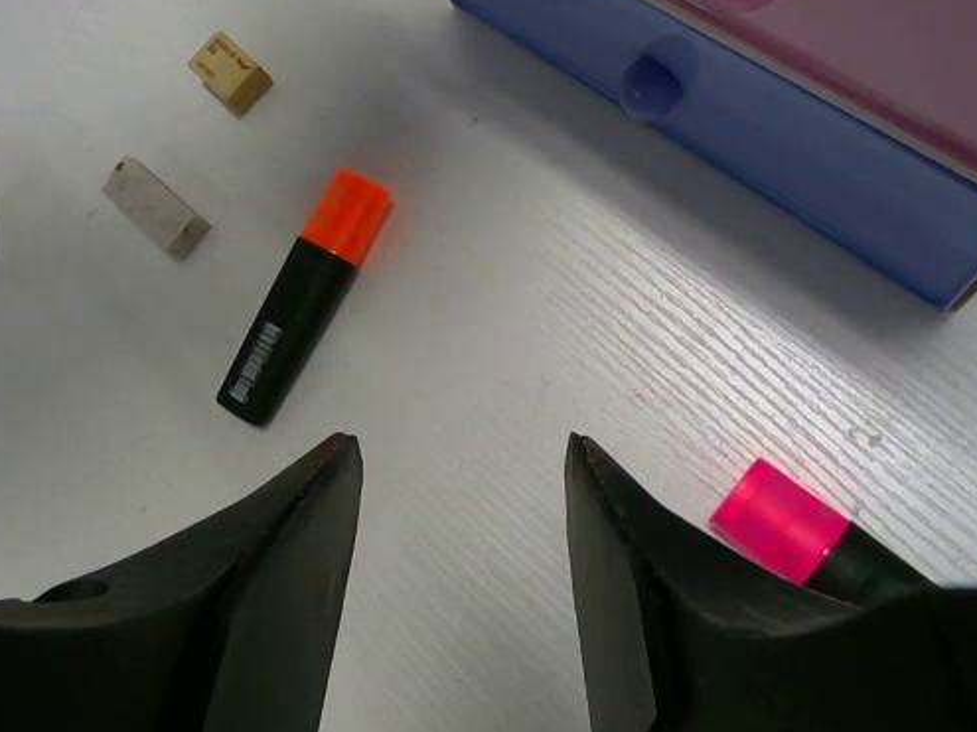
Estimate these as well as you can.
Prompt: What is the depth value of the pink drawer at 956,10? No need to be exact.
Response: Depth: 14 cm.

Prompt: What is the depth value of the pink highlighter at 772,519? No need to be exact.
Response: Depth: 23 cm.

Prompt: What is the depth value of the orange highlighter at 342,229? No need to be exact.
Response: Depth: 30 cm.

